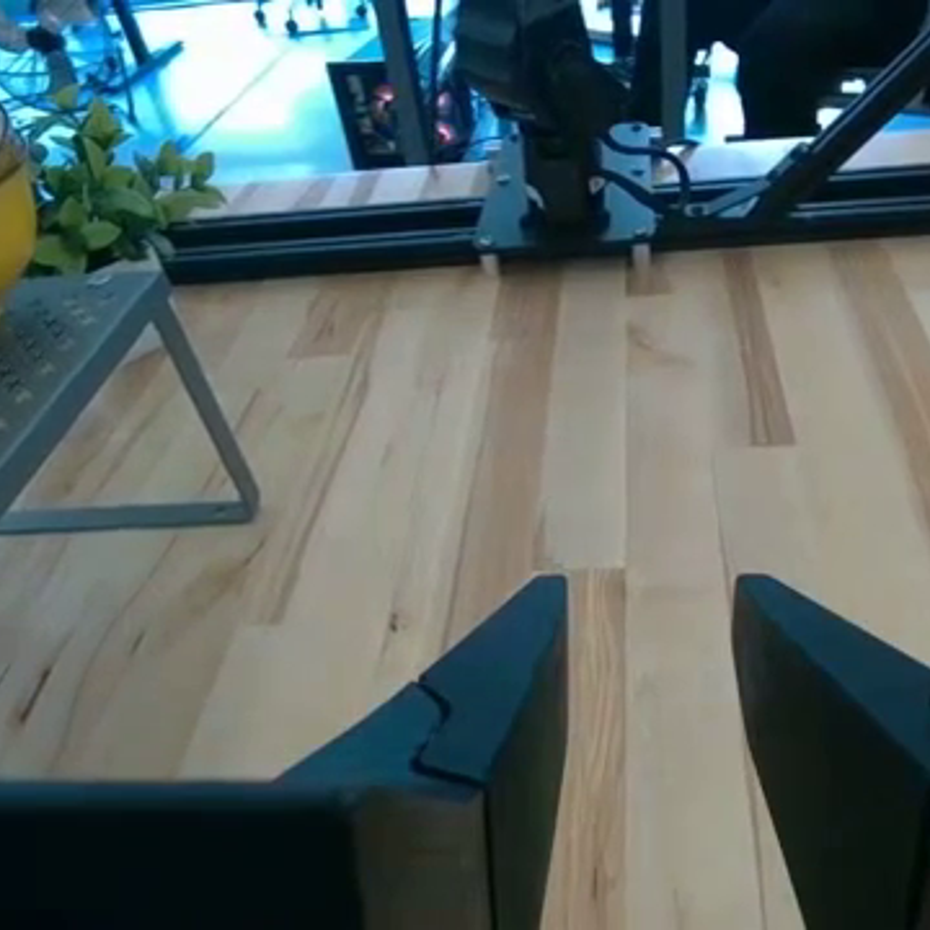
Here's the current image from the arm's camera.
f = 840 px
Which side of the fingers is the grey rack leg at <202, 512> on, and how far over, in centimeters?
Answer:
Probably 20.6 cm left.
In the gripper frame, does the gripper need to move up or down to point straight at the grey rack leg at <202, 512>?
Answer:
Go down.
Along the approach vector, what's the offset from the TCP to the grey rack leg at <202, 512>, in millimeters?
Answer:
301 mm.
